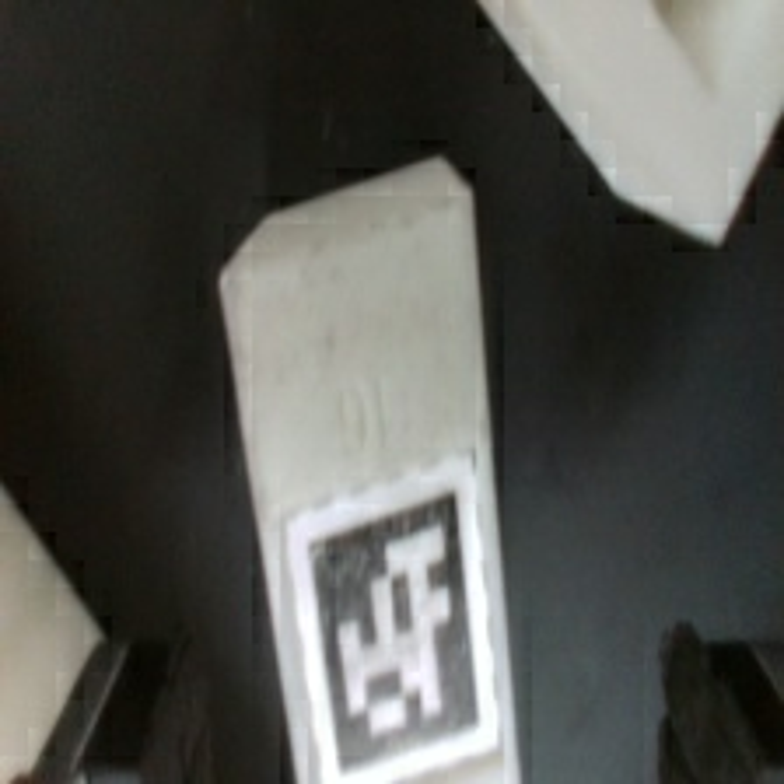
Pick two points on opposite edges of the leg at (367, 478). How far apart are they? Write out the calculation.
Physical size ≈ 3.0 cm
Edge pixels: (254, 488), (491, 469)
Apparent size = √((491 - 254)² + (488 - 469)²) = 238 px
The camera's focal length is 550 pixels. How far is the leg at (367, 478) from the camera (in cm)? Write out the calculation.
Distance = focal length · physical size / apparent size = 550 · 3.0 / 238 = 6.9 cm
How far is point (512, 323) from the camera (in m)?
0.096
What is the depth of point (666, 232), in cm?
9.4
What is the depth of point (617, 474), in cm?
10.1
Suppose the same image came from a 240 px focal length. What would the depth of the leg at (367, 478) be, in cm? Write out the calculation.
Distance = focal length · physical size / apparent size = 240 · 3.0 / 238 = 3.0 cm
